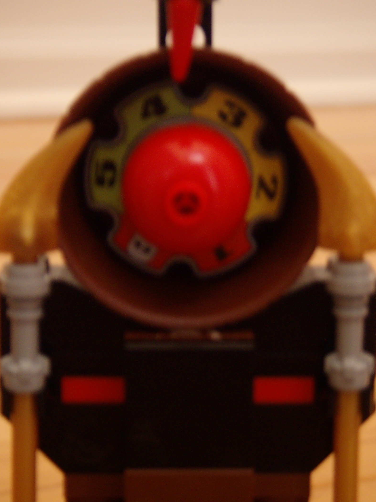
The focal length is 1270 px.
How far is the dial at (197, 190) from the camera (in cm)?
16.1
